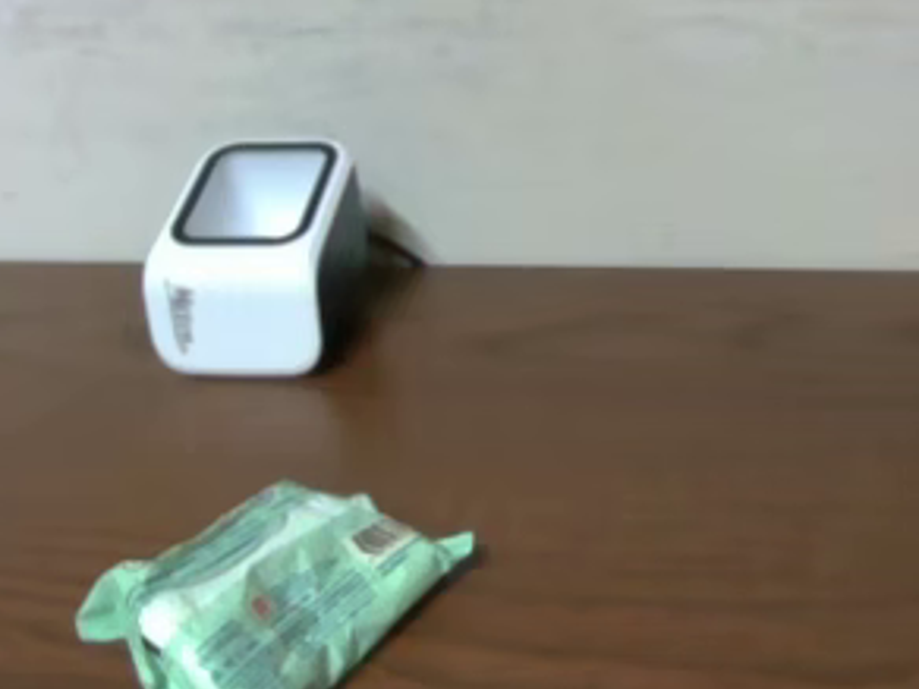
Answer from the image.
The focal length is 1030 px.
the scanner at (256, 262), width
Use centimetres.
11.0 centimetres
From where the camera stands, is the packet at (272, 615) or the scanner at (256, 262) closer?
the packet
